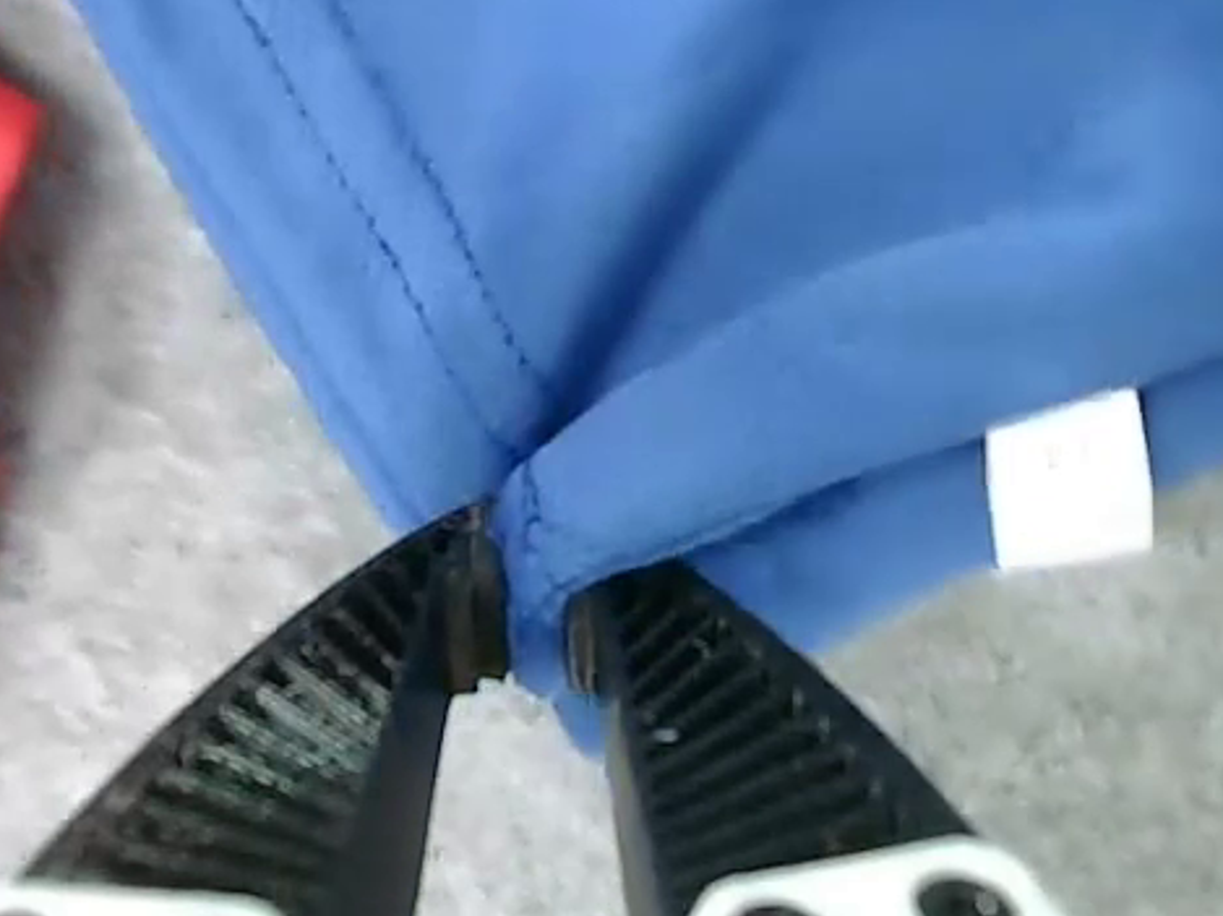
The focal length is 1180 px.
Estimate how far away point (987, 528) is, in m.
0.12
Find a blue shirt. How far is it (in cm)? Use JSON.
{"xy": [820, 126], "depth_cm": 11.2}
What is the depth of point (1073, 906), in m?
0.14
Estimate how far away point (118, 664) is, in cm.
14.5
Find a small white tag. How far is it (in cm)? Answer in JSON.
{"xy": [1067, 478], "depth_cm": 11.8}
